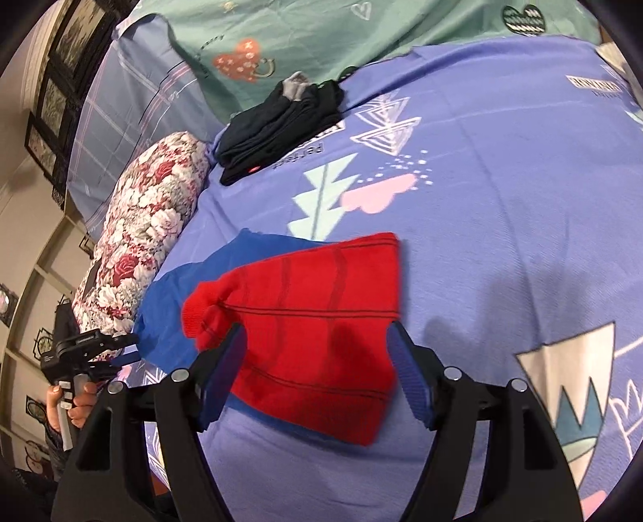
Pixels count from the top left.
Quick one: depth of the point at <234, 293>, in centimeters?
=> 23.8cm, roughly.
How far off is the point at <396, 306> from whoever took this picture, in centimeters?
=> Approximately 16.1cm.
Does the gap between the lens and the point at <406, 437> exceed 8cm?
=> yes
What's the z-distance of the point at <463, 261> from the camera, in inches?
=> The camera is 6.6in from the point at <463, 261>.
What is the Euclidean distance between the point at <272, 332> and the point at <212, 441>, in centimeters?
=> Roughly 13.0cm.
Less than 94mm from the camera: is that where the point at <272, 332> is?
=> no
